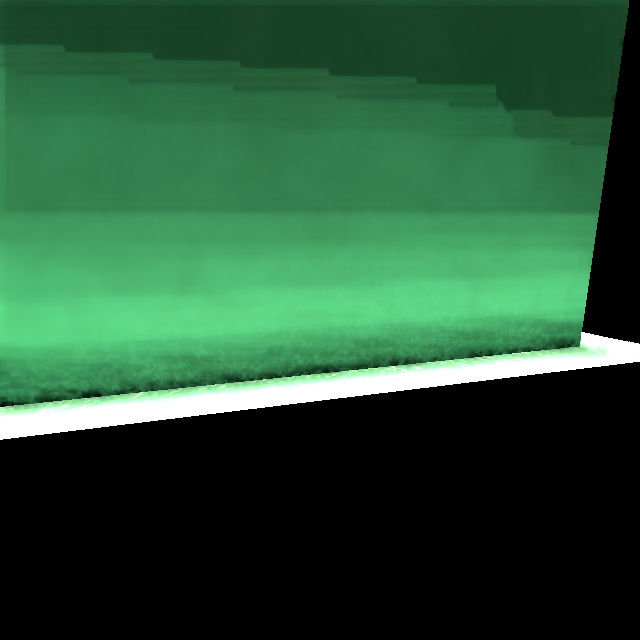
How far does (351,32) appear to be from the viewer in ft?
4.709

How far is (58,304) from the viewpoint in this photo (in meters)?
1.406

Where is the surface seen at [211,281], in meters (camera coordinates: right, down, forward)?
(-0.586, -0.208, 1.522)

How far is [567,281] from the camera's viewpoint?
1961 mm

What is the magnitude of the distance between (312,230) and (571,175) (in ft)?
5.696

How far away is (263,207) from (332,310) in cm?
68.4

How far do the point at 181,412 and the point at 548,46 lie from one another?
2.846m

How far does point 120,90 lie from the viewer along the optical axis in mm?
1300

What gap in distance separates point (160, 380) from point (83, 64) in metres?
1.517

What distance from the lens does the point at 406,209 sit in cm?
165.4

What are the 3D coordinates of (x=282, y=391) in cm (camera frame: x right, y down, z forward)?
(-20.0, 38.1, 150.3)

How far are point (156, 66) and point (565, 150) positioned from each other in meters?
2.357

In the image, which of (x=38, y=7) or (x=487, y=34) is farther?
(x=487, y=34)

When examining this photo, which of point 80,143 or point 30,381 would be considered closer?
point 80,143

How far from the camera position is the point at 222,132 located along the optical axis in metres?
1.407

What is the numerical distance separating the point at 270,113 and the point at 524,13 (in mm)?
1556

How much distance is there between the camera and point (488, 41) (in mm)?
1571

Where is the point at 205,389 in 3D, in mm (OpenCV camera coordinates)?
(-634, 385, 1563)

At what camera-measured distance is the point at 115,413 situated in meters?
1.331

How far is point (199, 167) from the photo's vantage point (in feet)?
4.643
